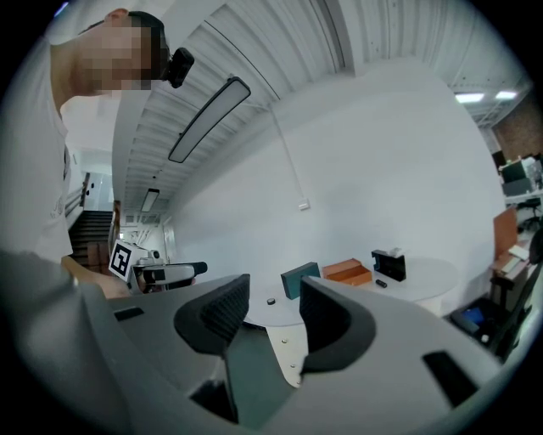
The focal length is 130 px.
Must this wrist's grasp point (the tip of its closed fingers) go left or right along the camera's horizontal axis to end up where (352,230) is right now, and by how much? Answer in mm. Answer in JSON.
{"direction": "right", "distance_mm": 593}

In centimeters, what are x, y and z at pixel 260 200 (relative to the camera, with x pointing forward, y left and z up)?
(127.7, 12.1, 15.7)

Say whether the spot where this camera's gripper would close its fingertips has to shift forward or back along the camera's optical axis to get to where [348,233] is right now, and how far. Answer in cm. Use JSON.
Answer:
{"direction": "forward", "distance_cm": 75.1}

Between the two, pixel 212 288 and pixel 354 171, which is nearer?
pixel 212 288

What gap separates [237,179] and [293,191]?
72.0cm

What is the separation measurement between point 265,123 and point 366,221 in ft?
4.511

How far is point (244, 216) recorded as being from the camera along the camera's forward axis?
4.543 feet

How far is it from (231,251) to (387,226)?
5.156 feet

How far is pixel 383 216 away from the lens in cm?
72.3

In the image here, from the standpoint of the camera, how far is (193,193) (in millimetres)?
2063

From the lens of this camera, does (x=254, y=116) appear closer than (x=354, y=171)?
No

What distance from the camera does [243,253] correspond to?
139.7cm

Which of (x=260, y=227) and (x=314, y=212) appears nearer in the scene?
(x=314, y=212)

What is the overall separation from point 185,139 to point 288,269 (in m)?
1.609

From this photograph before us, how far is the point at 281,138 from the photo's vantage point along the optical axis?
45.15 inches

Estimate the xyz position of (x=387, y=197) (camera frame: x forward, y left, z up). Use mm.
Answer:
(708, -801, 132)

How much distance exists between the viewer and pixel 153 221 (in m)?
3.481

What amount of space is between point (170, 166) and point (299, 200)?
2.208 m

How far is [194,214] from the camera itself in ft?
6.642

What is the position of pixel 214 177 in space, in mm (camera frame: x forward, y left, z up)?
(1717, 836, 570)

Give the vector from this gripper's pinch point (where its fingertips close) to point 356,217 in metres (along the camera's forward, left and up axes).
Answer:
(0.720, -0.618, 0.049)

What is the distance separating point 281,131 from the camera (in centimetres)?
114.7

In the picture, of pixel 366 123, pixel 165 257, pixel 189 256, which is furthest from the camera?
pixel 165 257

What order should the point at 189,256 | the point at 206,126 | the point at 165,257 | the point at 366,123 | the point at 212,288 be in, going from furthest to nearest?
the point at 165,257 → the point at 189,256 → the point at 206,126 → the point at 366,123 → the point at 212,288

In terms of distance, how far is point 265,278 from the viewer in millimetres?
1244

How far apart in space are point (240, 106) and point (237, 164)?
682 mm

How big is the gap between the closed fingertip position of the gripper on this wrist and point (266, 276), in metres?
1.260
